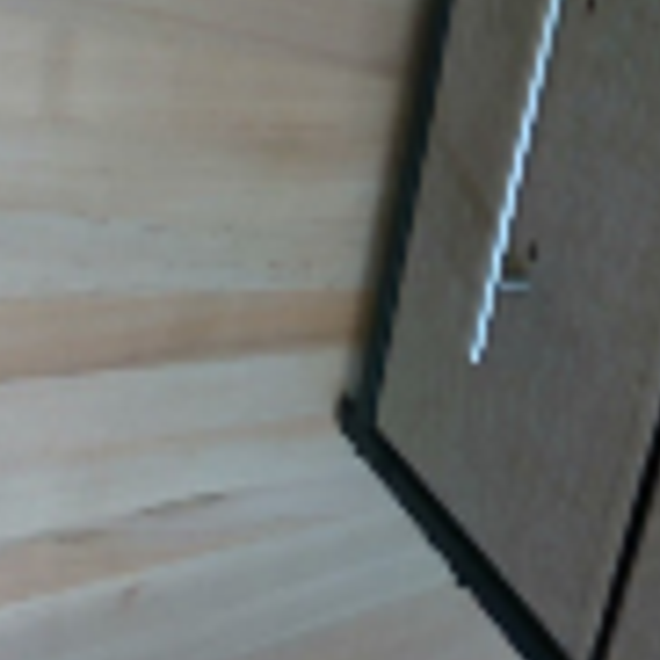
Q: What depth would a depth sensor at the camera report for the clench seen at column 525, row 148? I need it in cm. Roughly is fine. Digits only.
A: 52
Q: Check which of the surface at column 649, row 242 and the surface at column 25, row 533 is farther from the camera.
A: surface at column 25, row 533
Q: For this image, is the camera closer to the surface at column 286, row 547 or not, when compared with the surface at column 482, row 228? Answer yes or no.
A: no
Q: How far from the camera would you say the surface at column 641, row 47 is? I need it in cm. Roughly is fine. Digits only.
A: 46
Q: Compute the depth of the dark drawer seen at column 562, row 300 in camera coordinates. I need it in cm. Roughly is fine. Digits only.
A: 49
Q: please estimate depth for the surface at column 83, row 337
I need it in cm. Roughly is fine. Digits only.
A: 52
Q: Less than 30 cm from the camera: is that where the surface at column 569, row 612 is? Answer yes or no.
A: no
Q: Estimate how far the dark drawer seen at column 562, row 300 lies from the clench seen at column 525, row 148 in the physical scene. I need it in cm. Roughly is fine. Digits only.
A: 7
